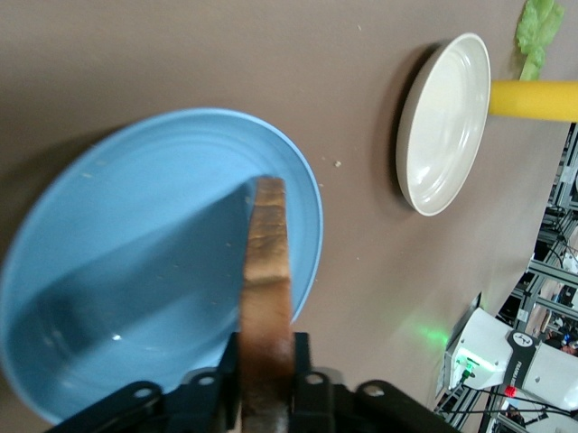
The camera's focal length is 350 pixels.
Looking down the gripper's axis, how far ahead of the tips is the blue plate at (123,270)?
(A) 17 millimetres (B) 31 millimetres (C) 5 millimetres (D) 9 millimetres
B

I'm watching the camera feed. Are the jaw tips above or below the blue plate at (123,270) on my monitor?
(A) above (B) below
B

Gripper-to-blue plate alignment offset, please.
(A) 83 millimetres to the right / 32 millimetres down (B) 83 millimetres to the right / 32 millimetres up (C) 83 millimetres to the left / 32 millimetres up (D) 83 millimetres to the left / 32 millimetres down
C

